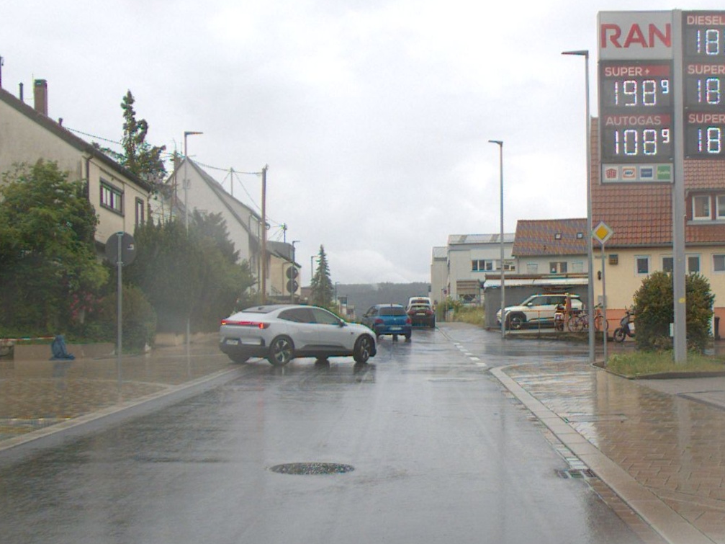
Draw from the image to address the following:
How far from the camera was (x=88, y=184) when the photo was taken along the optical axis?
4037 centimetres

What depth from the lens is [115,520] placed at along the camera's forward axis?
8381 mm

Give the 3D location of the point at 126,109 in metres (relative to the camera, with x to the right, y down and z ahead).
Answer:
(-12.07, -7.95, 61.18)

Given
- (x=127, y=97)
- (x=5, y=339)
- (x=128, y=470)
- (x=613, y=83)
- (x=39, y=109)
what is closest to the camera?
(x=128, y=470)

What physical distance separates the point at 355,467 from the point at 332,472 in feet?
1.41

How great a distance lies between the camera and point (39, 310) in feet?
127

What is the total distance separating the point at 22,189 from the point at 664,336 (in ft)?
68.7

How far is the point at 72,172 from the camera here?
143 feet

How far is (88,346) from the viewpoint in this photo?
37.6 m

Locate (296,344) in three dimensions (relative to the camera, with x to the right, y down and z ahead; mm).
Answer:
(-1730, 1850, 31312)

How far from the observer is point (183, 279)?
1764 inches

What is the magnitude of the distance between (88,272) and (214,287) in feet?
32.4

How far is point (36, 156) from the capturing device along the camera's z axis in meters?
43.5

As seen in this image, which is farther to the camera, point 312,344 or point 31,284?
point 31,284

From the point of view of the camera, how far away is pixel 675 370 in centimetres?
2276

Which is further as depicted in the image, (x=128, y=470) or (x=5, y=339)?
(x=5, y=339)

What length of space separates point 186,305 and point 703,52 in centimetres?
2504

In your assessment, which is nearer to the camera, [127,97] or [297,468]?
[297,468]

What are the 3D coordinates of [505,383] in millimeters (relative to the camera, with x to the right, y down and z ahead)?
(2876, 2146, 23231)

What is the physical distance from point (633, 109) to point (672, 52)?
1.45m

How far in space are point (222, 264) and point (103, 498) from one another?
40.1 metres

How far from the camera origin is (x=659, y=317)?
100 ft

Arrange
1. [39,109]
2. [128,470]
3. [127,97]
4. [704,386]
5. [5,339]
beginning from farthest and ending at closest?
[127,97] → [39,109] → [5,339] → [704,386] → [128,470]
